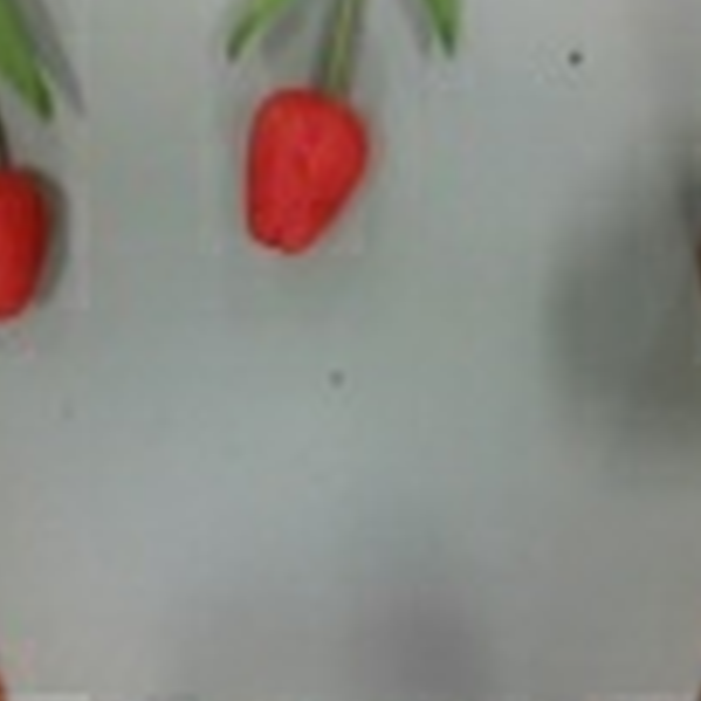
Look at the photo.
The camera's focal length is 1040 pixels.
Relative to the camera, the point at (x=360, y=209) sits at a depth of 31.8 cm.
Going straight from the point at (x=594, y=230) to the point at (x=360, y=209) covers 7.2 cm.
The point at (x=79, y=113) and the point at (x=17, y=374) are 8.8 cm apart.
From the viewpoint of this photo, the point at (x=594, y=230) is 32.0 cm away.
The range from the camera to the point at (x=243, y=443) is 34.8 cm.
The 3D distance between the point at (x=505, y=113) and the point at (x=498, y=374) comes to 8.4 cm.
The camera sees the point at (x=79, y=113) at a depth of 30.8 cm.
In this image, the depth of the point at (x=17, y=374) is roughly 34.0 cm.
